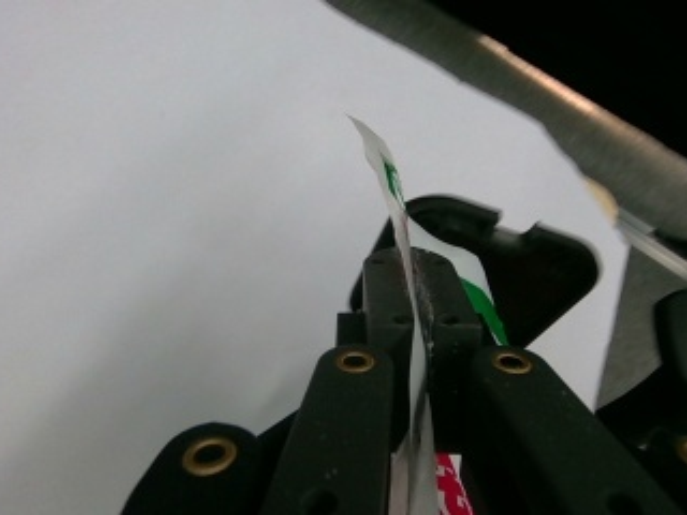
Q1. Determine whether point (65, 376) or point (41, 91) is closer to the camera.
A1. point (65, 376)

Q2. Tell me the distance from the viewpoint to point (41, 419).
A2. roughly 23.1 centimetres

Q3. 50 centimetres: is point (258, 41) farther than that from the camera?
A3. no

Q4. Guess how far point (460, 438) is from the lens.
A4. roughly 8.1 centimetres

